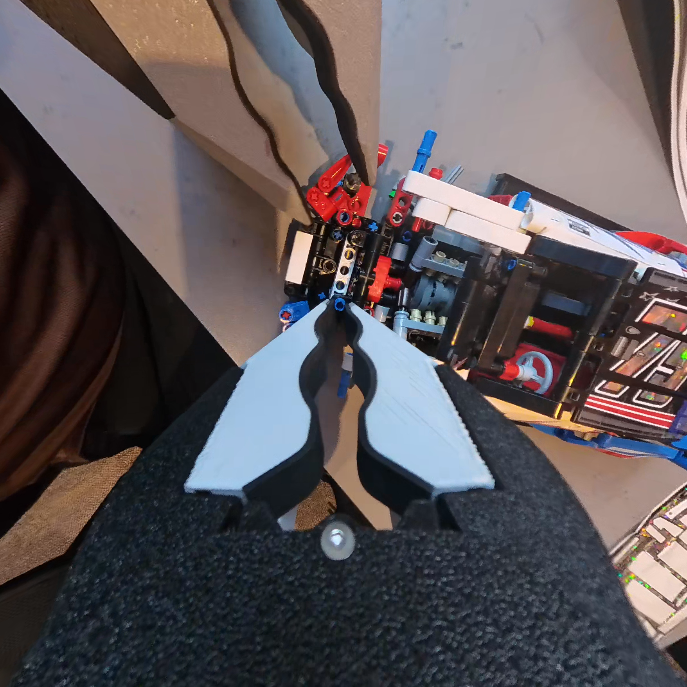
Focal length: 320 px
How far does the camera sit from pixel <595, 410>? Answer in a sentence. Measured from the camera, pixel <595, 410> is 14.5 centimetres away.
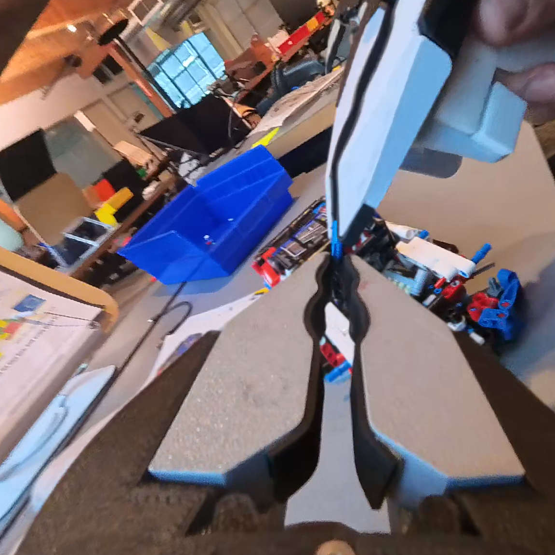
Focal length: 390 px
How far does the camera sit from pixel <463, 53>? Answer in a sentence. Measured from the camera, pixel <463, 53> is 12.3 centimetres away.
